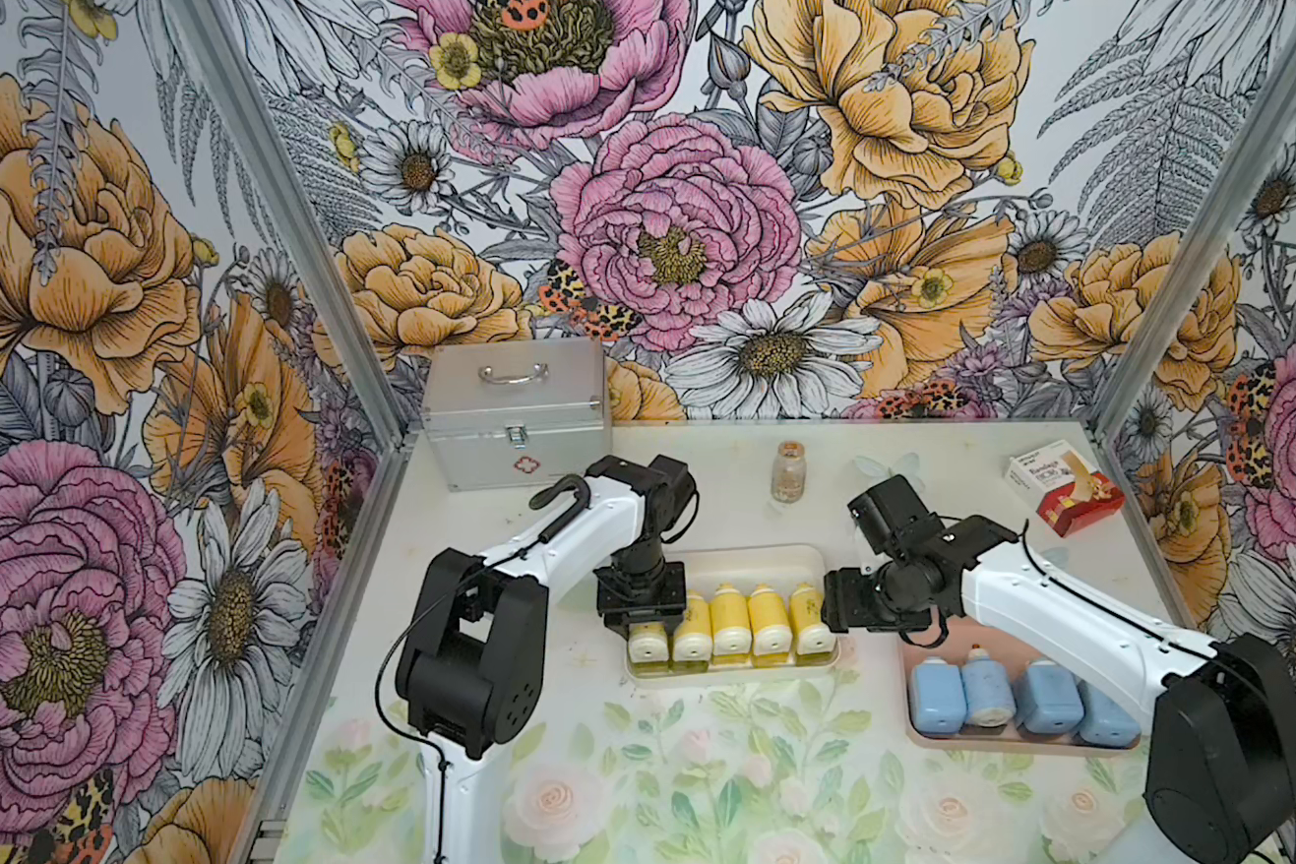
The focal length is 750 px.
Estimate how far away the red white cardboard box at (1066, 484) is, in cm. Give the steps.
Edges: (1036, 445), (1095, 523)
True size ≈ 14.5 cm
Size in the image = √((1095 − 1036)² + (523 − 445)²) = 98 px
Distance = focal length × true size ÷ size in the image = 750 × 14.5 ÷ 98 = 111.0 cm
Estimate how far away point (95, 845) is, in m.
0.68
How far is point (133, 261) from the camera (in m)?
0.72
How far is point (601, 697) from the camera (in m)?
0.94
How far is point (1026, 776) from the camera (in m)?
0.88
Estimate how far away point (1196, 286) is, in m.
1.04
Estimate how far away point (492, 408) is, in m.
1.06
